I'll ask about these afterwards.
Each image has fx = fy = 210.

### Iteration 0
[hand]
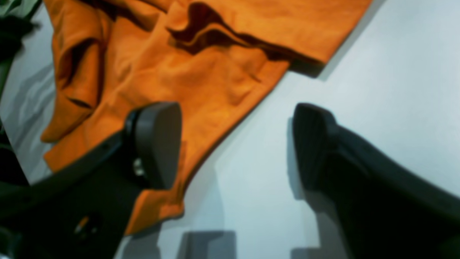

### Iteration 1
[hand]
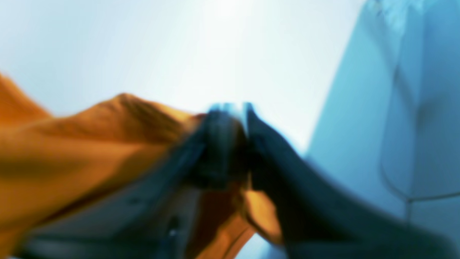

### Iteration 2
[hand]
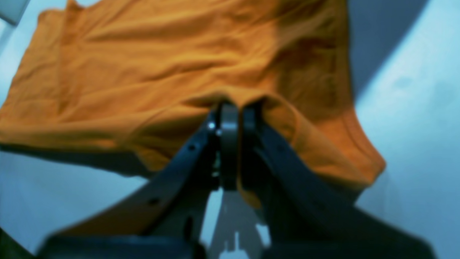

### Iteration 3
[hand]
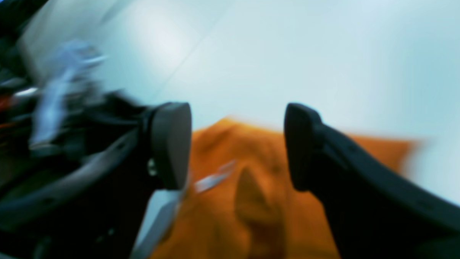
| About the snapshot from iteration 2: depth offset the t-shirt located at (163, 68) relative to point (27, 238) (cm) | -4.7 |
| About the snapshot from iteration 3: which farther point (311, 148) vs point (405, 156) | point (405, 156) |
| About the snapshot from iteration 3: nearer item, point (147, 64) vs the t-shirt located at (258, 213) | t-shirt located at (258, 213) |
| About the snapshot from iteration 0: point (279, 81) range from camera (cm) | 12.9 |
